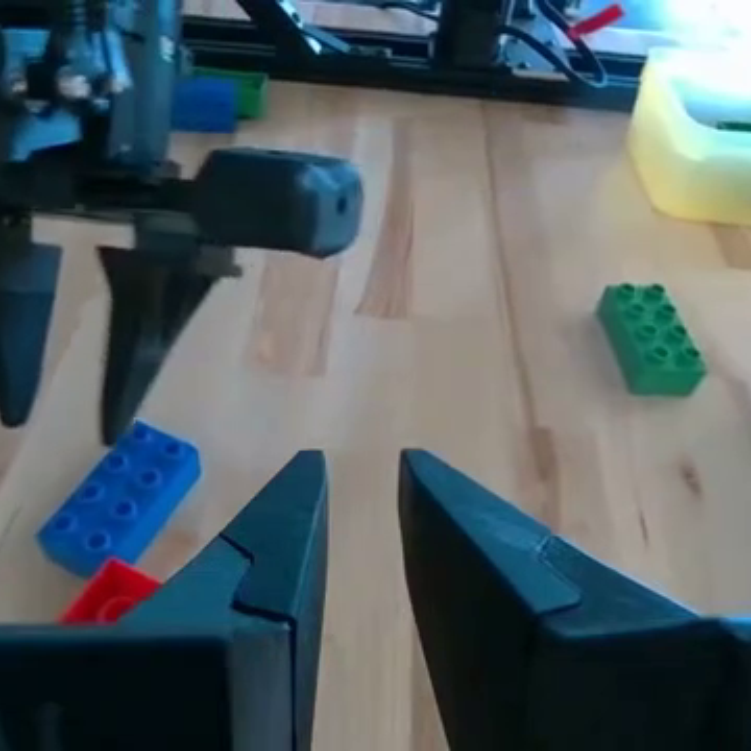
**Question:** Suppose the red block @ (119, 585) leans over sideways onto the green block @ (658, 355). Which side of the red block @ (119, 585) should be propped, left or right, camera's view?
**Answer:** Right.

**Question:** Should a gripper that must stay clear of the red block @ (119, 585) avoid moving right from the green block @ (658, 355), as seen by the camera?
**Answer:** No.

